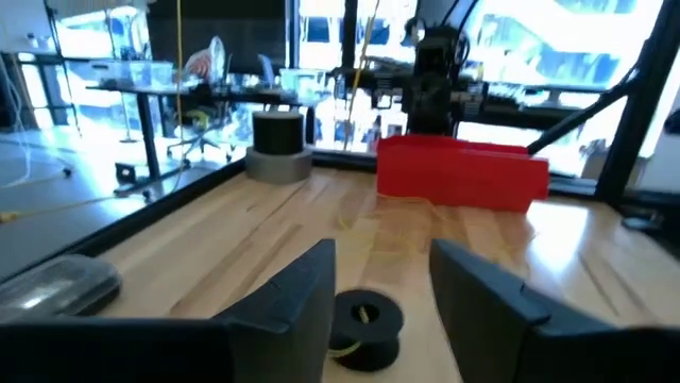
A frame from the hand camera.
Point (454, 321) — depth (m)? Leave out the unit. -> 0.082
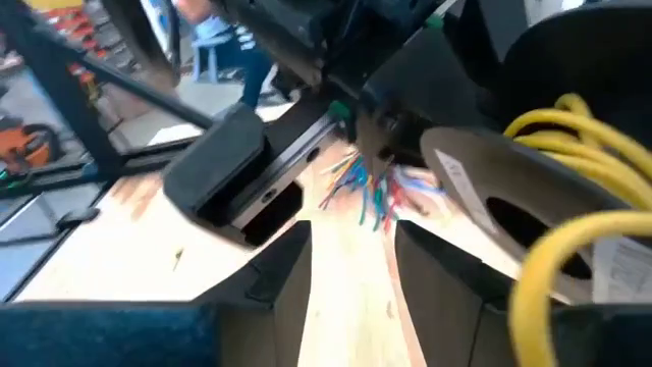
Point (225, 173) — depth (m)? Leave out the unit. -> 0.084
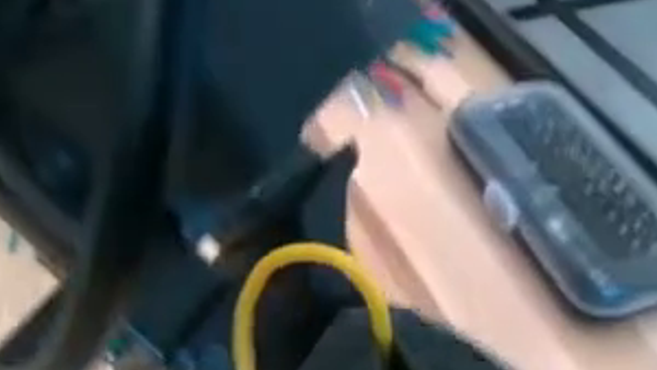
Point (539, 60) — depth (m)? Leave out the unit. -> 0.476
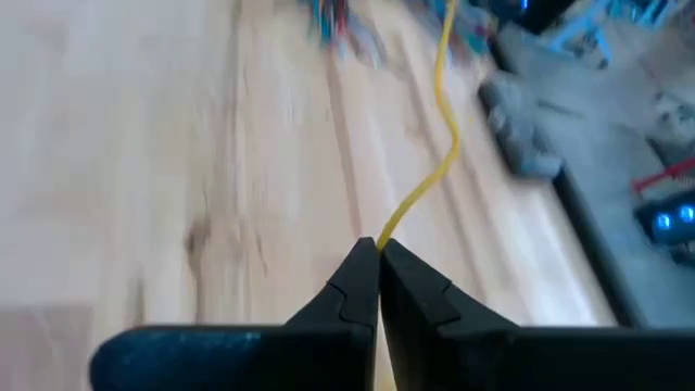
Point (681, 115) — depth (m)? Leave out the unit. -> 3.442
